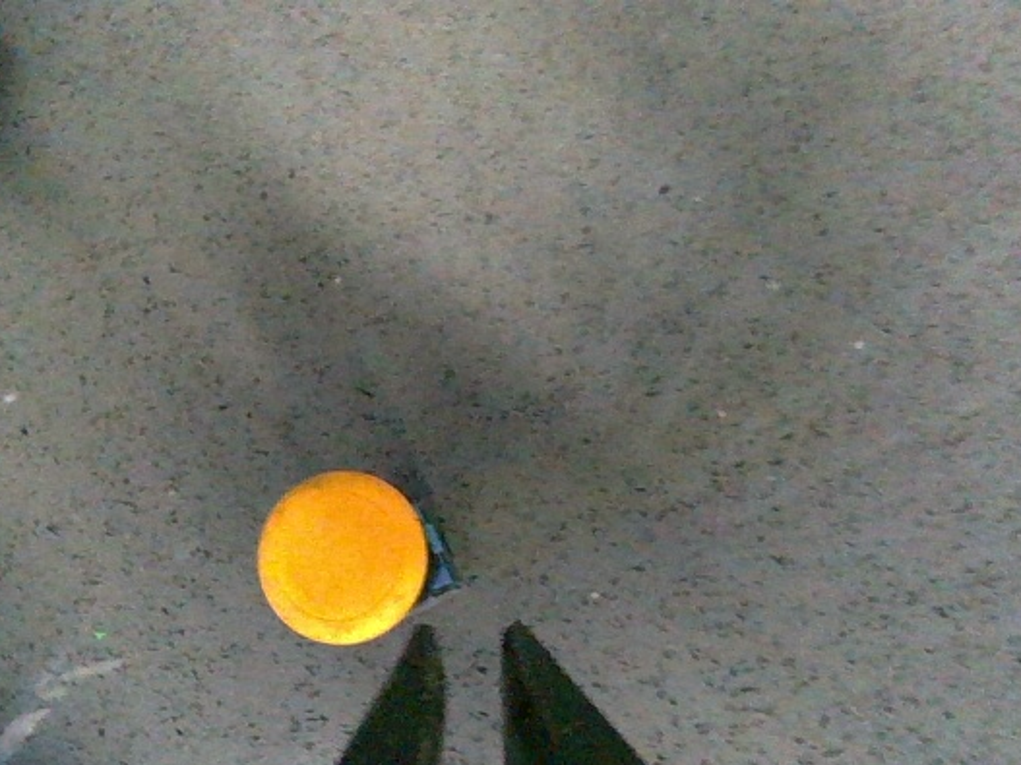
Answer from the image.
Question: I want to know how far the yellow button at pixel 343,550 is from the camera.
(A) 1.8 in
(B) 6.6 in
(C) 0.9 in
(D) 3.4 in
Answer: B

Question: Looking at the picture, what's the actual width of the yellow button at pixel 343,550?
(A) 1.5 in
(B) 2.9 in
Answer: A

